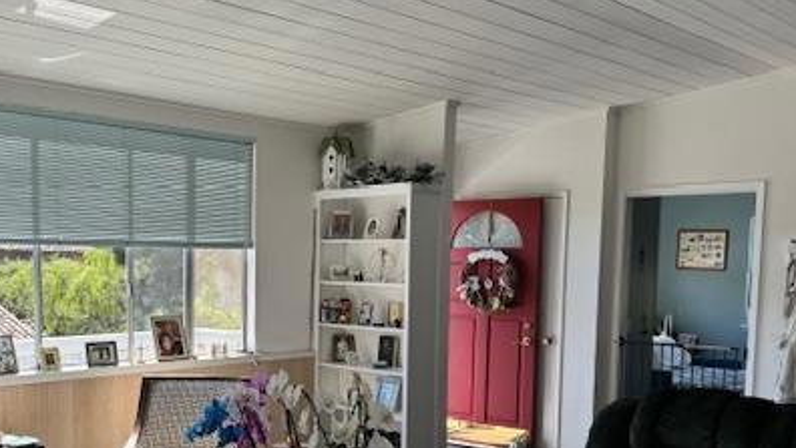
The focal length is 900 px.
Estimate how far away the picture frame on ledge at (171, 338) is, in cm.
560.2
